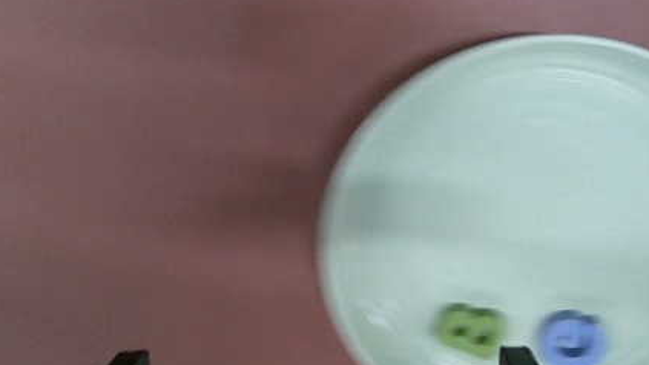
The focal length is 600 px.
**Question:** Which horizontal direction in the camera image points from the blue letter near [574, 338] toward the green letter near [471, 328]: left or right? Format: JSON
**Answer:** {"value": "left"}

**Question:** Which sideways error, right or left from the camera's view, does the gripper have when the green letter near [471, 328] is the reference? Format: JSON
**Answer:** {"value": "left"}

